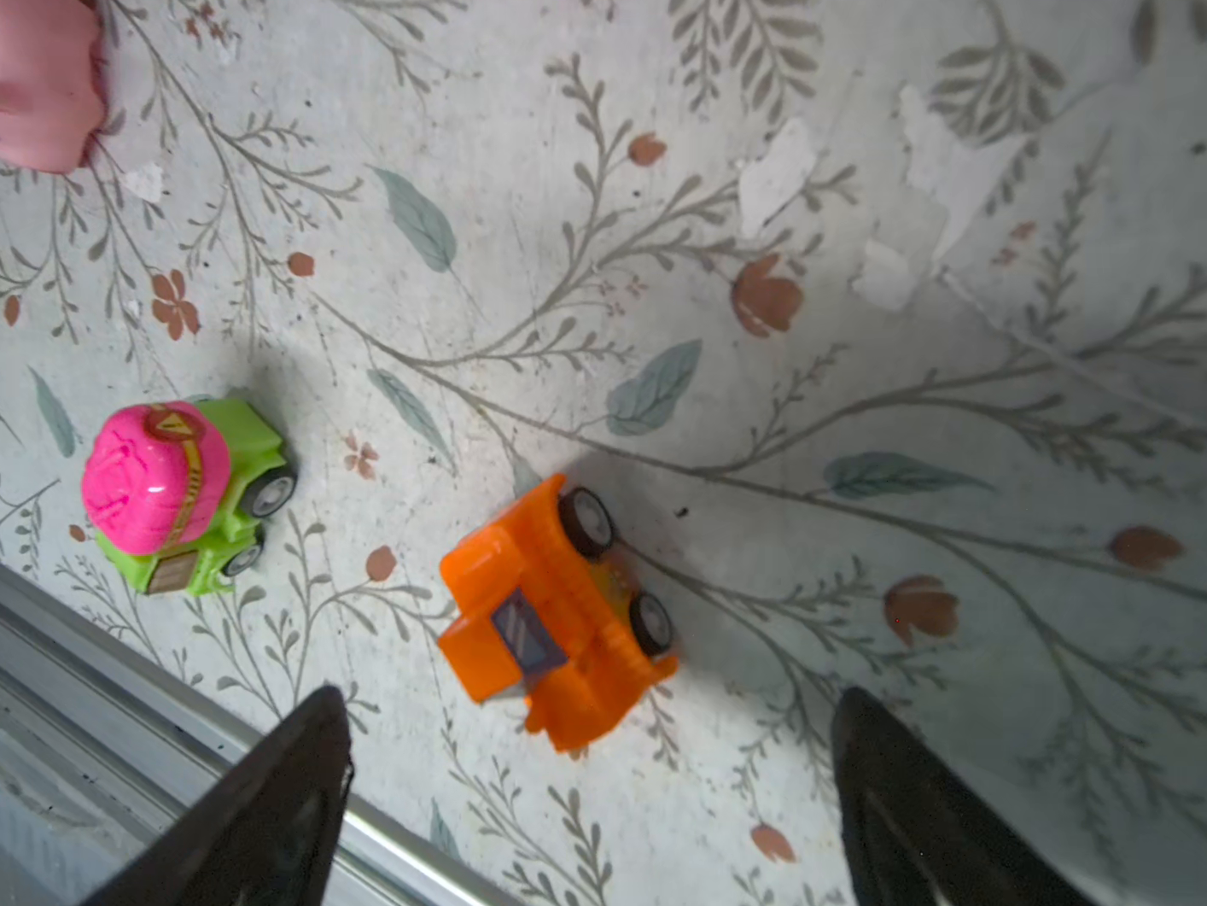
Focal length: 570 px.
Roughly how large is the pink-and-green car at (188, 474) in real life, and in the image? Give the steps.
Real size ~ 4.9 cm
Edges: (185, 401), (194, 595)
Size in pixels = sqrt((194 - 185)**2 + (595 - 401)**2) = 194 px
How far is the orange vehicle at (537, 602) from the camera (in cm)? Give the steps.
Real size ~ 3.9 cm
Edges: (490, 524), (613, 726)
Size in pixels = sqrt((613 - 490)**2 + (726 - 524)**2) = 237 px
Depth = focal length * real size / size in pixels = 570 * 3.9 / 237 = 9.4 cm
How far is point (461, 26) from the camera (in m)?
0.112
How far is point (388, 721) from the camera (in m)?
0.152
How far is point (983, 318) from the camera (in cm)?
8.8
